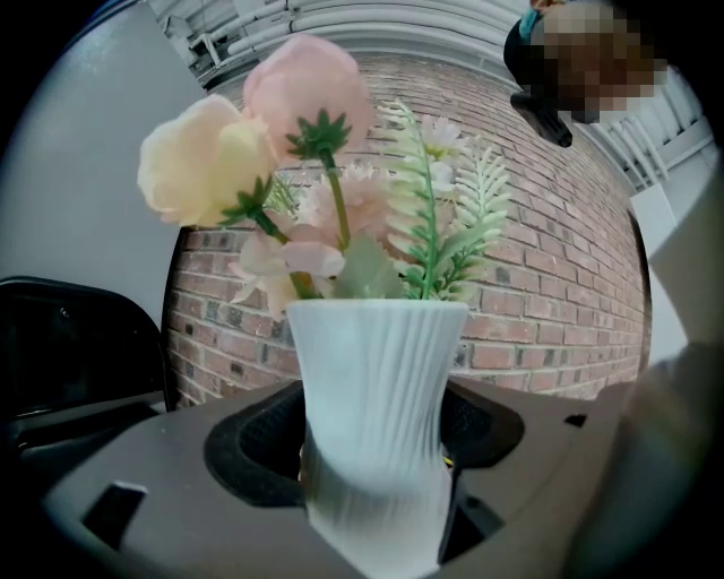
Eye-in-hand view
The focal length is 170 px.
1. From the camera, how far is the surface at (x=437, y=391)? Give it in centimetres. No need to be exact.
7 cm
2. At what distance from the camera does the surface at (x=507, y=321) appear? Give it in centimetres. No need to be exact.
29 cm
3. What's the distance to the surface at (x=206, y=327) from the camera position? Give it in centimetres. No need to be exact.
32 cm
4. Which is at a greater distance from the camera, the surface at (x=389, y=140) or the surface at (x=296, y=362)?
The surface at (x=389, y=140)
